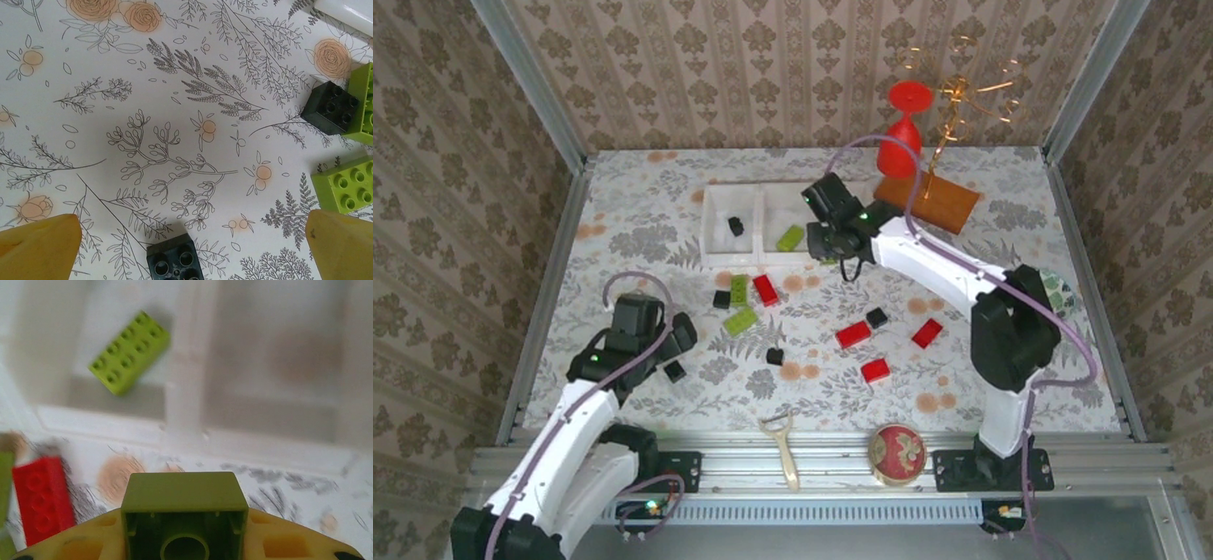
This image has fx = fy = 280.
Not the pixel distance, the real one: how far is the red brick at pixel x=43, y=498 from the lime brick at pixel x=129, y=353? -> 13.3 cm
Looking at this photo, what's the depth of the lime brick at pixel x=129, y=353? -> 21.8 cm
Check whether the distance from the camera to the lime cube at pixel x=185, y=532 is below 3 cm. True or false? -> false
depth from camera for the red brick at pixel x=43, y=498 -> 22.0 cm
